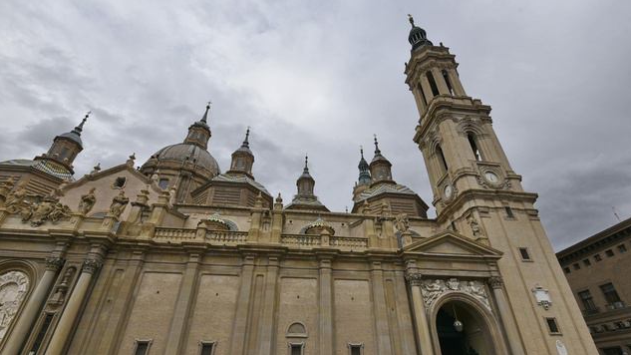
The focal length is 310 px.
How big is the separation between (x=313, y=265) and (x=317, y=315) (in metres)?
2.77

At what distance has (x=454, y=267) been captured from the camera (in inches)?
750

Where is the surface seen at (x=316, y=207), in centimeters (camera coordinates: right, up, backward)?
(13, -342, -3453)

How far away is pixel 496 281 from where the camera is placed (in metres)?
18.8

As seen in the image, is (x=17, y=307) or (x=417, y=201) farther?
(x=417, y=201)

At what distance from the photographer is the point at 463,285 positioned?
18.9 m

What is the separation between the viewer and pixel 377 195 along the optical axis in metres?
32.5

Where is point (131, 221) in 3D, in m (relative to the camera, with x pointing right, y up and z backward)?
(-11.18, -2.70, -18.75)

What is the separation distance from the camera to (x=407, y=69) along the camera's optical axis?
125 feet

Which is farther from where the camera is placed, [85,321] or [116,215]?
[116,215]

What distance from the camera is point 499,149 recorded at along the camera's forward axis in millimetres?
28985

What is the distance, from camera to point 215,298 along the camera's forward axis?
16762mm

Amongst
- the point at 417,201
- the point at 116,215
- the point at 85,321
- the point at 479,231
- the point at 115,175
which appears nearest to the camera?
the point at 85,321

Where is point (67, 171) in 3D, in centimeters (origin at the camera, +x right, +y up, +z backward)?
(-2874, 74, -3584)

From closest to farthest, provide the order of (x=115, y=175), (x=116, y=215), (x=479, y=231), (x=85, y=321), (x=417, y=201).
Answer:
(x=85, y=321) < (x=116, y=215) < (x=479, y=231) < (x=115, y=175) < (x=417, y=201)

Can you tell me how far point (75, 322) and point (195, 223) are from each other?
10.4m

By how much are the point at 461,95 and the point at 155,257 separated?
31674mm

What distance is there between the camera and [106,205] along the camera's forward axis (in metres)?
24.7

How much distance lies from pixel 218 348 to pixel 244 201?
1591 cm

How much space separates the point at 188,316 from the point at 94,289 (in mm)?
5134

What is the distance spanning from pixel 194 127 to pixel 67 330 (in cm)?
4101

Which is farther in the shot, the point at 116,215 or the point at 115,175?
the point at 115,175

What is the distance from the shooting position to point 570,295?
67.2ft
